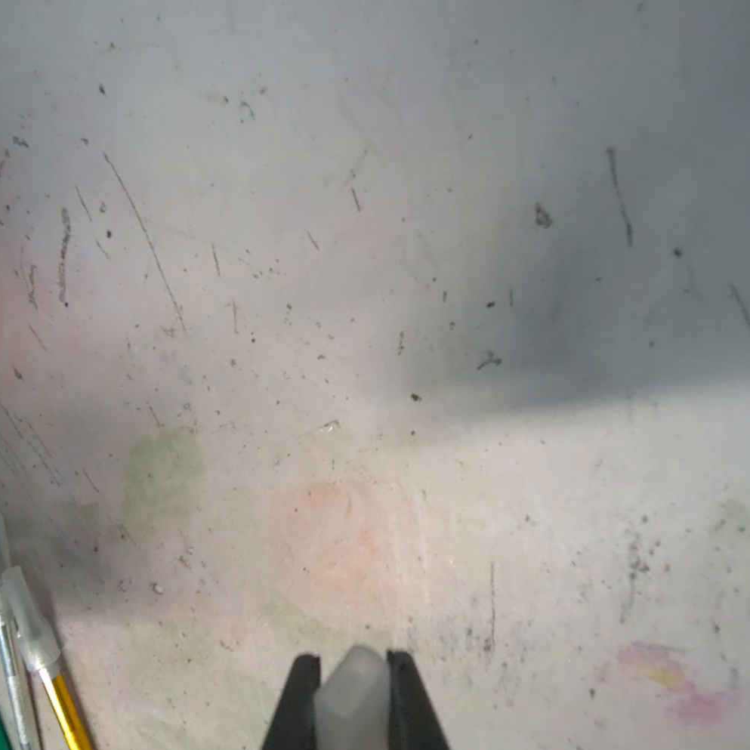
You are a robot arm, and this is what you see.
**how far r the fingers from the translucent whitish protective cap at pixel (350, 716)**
0.7 in.

